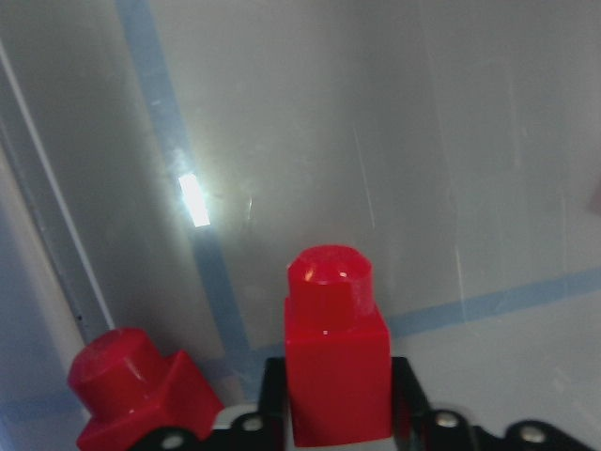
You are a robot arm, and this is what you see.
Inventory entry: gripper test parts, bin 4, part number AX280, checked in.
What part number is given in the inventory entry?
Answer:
AX280
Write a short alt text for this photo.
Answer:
A robot gripper holds a red block above a grey surface marked with blue lines, with another red block nearby.
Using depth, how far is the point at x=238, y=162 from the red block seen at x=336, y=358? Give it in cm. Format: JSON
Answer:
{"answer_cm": 7.2}
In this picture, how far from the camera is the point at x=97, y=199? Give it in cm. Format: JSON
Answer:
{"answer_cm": 15.0}
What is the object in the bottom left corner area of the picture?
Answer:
A red block with a knob
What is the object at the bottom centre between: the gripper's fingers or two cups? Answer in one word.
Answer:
Fingers
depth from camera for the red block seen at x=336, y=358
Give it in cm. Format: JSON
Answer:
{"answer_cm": 12.9}
